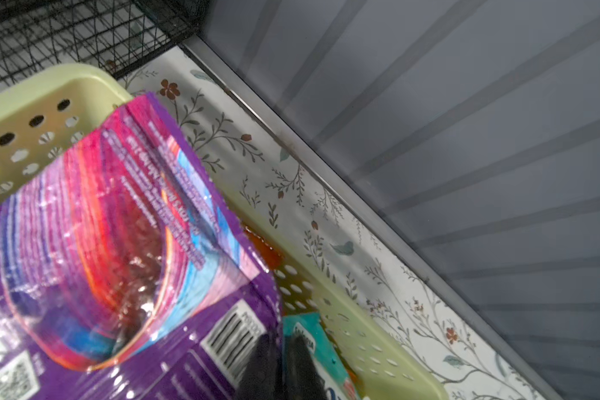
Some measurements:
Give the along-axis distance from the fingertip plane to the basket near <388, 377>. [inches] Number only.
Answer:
2.9
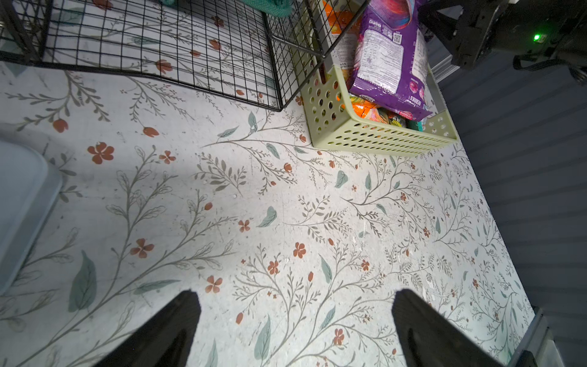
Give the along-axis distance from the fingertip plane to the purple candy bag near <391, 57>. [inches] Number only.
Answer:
10.0
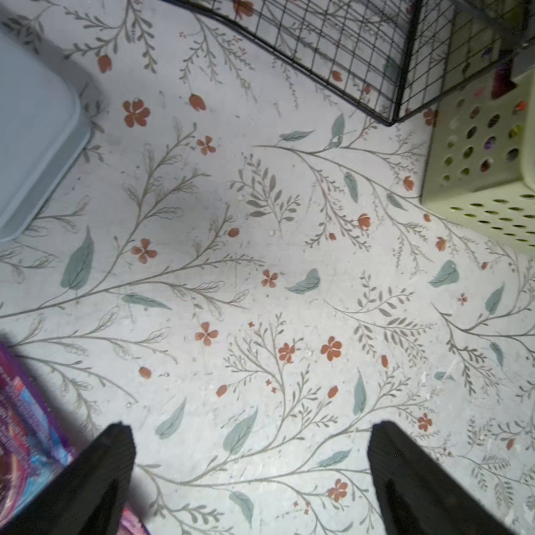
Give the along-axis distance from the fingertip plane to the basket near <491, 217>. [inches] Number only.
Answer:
6.0
